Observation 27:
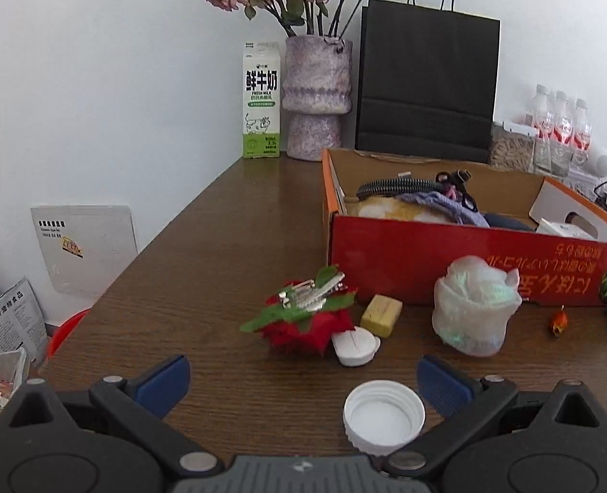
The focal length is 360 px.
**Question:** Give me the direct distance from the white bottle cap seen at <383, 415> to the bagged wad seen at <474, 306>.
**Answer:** about 8.4 centimeters

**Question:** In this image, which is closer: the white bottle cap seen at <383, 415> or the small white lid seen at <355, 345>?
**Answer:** the white bottle cap

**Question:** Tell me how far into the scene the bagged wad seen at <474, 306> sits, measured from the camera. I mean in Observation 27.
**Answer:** about 19.2 centimeters

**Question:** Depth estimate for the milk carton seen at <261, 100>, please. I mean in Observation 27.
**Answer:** about 64.3 centimeters

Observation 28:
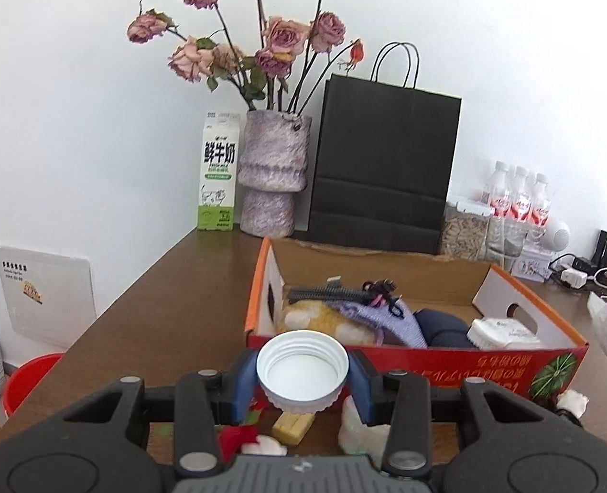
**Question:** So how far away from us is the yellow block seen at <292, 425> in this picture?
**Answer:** about 23.5 centimeters

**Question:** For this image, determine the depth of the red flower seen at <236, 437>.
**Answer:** about 19.8 centimeters

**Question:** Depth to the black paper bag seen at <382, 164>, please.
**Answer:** about 64.2 centimeters

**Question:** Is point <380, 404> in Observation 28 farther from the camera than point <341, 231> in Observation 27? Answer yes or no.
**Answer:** no

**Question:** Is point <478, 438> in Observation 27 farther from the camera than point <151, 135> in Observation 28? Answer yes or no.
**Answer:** no

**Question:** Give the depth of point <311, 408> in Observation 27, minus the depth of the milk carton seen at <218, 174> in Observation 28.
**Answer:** -49.0 centimeters

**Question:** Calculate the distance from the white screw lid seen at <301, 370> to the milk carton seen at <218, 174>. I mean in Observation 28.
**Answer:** about 59.6 centimeters

